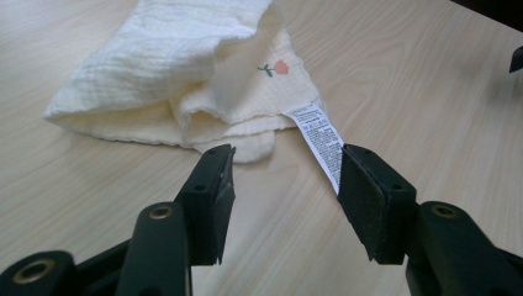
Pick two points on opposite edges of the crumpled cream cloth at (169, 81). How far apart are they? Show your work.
Physical size ≈ 18.1 cm
Opposite edges: (68, 81), (311, 81)
Apparent size = 311 − 68 = 243 px
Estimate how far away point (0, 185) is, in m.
0.165
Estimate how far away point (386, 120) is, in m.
0.245
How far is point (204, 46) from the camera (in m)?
0.161
